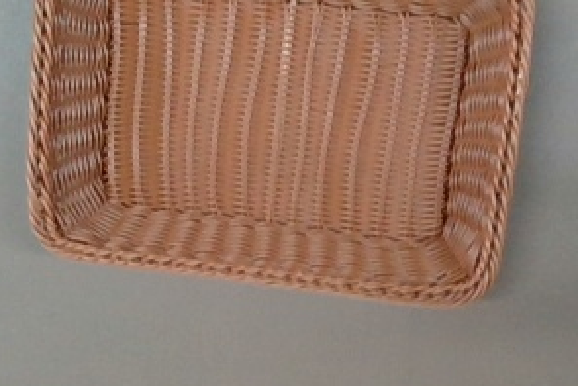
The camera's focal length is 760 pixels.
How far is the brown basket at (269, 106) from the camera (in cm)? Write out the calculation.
True size ≈ 34.2 cm
Edge pixels: (34, 79), (517, 137)
Size in pixels = √((517 − 34)² + (137 − 79)²) = 486 px
Depth = focal length × true size / size in pixels = 760 × 34.2 / 486 = 53.5 cm
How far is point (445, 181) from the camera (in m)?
0.593
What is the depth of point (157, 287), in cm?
62.2
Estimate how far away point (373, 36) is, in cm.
57.6
